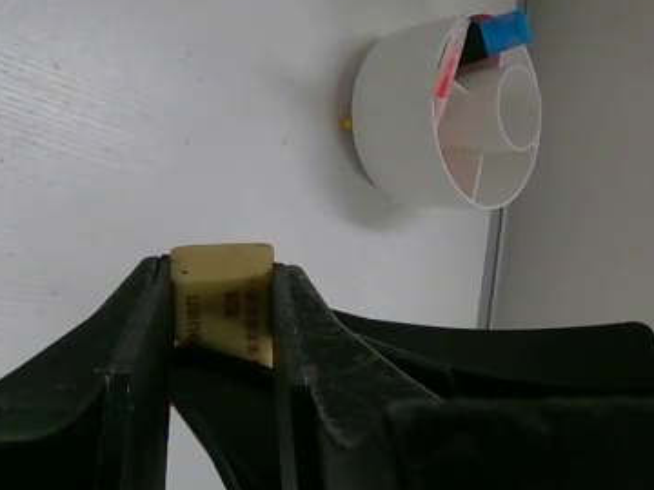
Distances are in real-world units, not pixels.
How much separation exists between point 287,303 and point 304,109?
43.5 cm

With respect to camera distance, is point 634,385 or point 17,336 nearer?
point 634,385

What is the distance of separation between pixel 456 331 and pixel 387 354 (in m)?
0.024

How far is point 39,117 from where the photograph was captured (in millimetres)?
387

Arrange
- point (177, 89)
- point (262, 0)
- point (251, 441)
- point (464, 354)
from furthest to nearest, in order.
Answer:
point (262, 0) → point (177, 89) → point (464, 354) → point (251, 441)

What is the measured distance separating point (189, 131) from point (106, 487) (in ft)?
1.318

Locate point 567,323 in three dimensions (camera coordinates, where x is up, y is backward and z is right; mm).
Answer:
(-79, -749, 241)

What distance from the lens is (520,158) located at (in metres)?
0.579

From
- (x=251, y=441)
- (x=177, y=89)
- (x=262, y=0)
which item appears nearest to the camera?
(x=251, y=441)

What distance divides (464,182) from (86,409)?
49.5cm

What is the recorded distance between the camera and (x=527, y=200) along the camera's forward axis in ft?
2.610

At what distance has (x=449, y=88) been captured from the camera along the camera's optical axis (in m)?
0.489

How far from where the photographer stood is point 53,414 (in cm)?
7.0

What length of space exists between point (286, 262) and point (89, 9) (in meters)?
0.228

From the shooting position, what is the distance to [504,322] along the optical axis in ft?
2.581

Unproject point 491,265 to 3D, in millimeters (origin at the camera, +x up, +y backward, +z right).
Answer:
(-21, -767, 170)

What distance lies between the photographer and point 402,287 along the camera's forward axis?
63.5cm

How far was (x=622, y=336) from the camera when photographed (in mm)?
191

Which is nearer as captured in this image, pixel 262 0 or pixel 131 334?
pixel 131 334

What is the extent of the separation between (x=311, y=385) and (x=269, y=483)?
9.2cm

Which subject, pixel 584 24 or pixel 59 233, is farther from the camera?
pixel 584 24

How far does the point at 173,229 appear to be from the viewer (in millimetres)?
458

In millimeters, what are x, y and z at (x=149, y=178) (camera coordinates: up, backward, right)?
(42, -443, -113)
